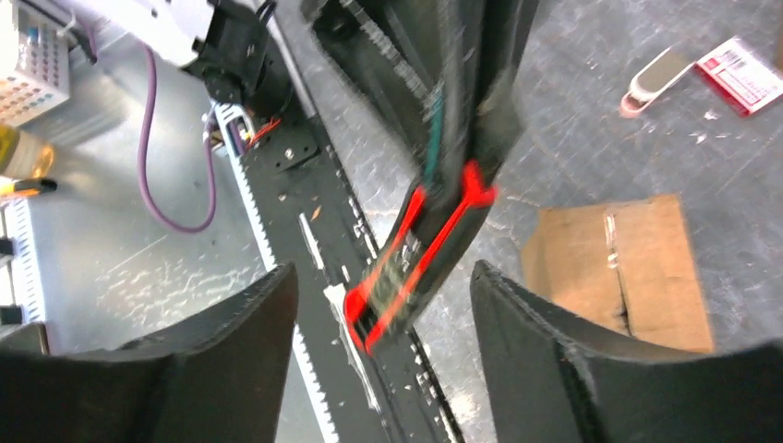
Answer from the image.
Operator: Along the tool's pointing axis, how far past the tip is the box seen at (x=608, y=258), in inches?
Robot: Approx. 1.9 in
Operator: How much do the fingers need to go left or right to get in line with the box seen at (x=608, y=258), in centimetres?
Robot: Right: 12.8 cm
